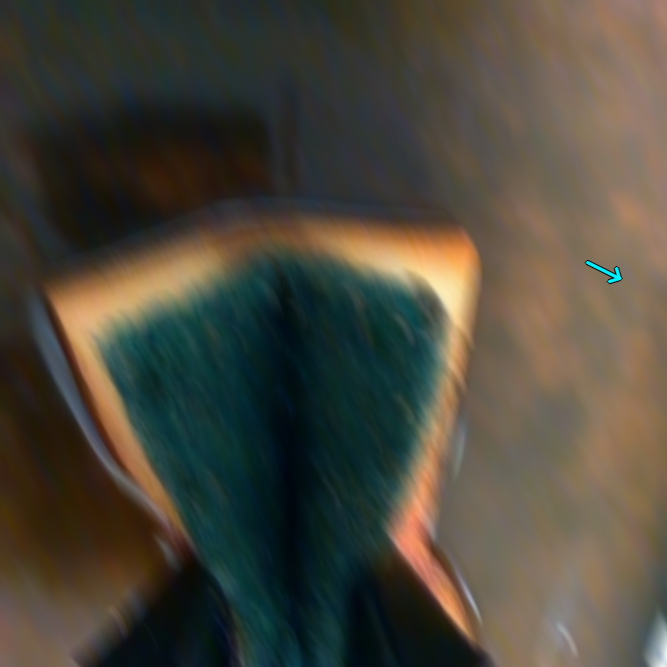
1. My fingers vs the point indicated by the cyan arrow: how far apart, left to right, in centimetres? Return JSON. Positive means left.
{"left_cm": -6}
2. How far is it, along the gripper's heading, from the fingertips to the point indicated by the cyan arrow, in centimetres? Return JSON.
{"estimate_cm": 3}
